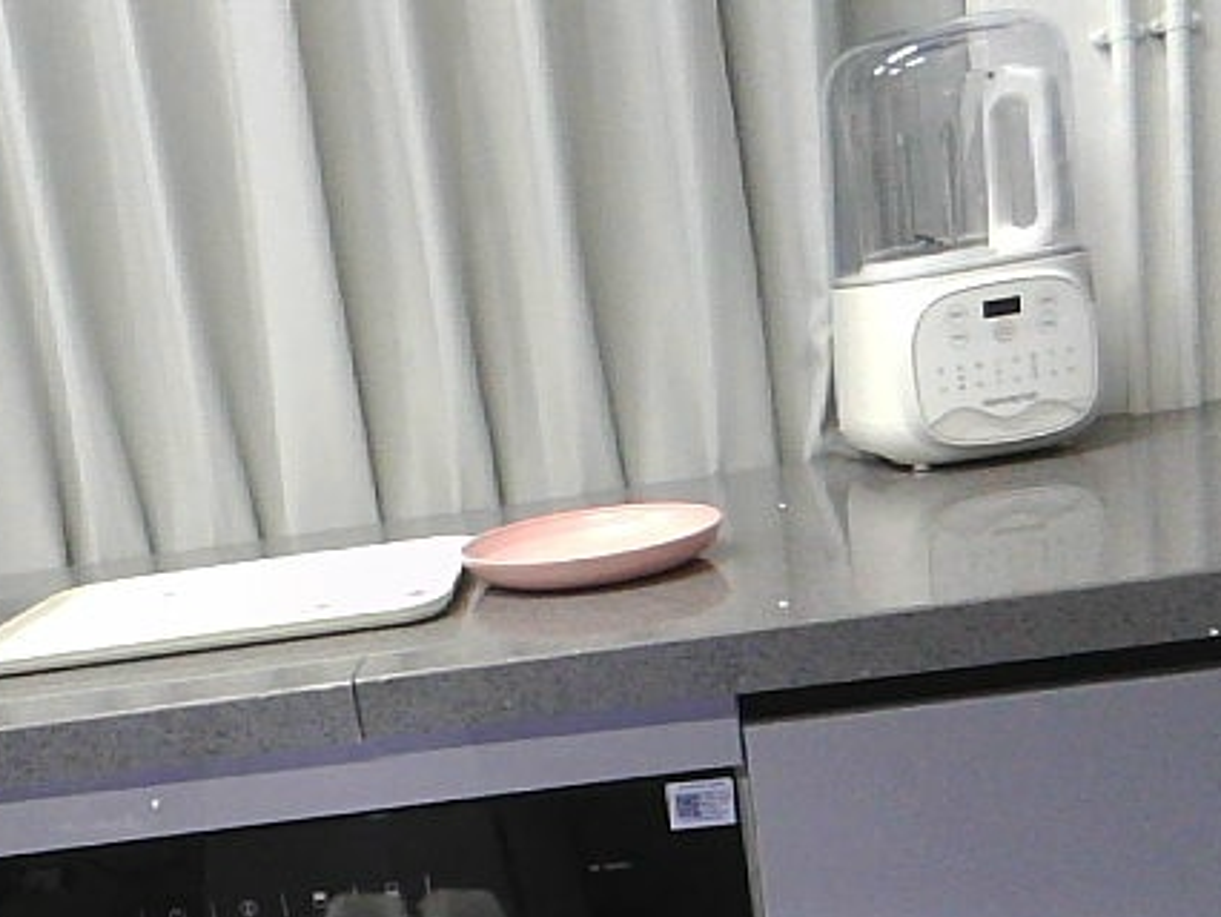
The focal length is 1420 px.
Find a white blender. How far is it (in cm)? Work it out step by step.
Position in the image: (961, 299)
Edges: (836, 249), (1073, 230)
Size in pixels = sqrt((1073 - 836)^2 + (249 - 230)^2) = 238 px
True size: about 21.5 cm
Depth = focal length * true size / size in pixels = 1420 * 21.5 / 238 = 128.3 cm
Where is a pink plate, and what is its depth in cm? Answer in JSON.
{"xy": [597, 545], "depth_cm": 108.9}
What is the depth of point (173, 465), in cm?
149.3
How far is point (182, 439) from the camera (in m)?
1.48
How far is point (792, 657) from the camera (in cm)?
82.1
